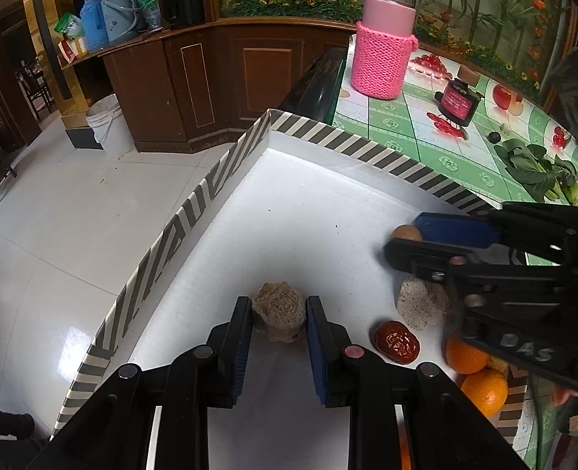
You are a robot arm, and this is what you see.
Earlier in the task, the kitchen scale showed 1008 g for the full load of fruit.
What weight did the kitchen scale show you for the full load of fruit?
1008 g
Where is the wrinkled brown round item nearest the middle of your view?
It is between the tips of your two black gripper fingers.
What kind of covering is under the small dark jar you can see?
A green and white checked tablecloth
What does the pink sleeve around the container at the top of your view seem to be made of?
Knitted or crocheted yarn
Let me know the depth of the brown fruit located at (404, 233).
approximately 14.0cm
Camera distance of the red date located at (397, 342)?
approximately 11.3cm
